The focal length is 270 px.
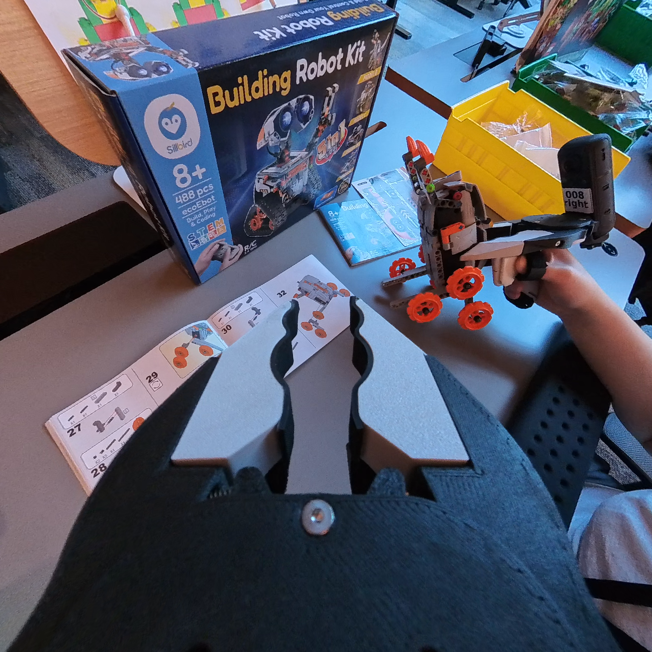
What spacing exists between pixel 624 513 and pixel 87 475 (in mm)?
580

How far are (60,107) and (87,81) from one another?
99 millimetres

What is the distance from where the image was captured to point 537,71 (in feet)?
2.10

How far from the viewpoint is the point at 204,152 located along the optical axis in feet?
0.80

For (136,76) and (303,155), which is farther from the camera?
(303,155)

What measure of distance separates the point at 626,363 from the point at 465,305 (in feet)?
0.75

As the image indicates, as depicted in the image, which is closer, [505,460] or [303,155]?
[505,460]

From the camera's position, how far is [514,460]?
0.206 feet

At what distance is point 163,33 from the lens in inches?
8.22

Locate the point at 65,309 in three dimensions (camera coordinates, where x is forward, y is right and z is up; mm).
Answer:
(330, -315, 20)

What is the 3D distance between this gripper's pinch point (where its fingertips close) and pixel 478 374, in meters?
0.33

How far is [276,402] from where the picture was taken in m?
0.08

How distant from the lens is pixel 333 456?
30.9 cm

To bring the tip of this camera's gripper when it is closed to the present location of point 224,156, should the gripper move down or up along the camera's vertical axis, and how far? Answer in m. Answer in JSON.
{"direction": "up", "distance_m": 0.147}

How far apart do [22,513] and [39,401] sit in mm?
101

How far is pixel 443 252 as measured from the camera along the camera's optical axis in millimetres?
319

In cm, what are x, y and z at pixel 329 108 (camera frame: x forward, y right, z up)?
(31.6, 0.4, 25.1)

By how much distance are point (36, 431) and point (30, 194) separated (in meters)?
1.55

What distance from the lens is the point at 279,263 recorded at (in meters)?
0.41

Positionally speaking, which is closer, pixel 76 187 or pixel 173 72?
pixel 173 72

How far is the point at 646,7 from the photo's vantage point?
103.2 centimetres

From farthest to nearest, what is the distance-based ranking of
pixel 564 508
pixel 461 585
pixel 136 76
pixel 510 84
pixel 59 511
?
pixel 510 84 > pixel 564 508 > pixel 59 511 > pixel 136 76 > pixel 461 585

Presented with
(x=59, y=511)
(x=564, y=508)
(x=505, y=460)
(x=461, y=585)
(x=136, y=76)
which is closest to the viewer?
(x=461, y=585)

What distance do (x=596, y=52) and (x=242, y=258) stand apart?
62.56 inches

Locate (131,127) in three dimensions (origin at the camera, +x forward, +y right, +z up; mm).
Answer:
(193, -137, 140)

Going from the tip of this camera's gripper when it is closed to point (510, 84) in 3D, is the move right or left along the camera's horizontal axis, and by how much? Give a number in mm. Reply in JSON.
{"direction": "right", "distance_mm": 550}

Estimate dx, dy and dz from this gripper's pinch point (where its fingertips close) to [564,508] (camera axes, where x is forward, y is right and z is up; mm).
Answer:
(151, 265, -217)
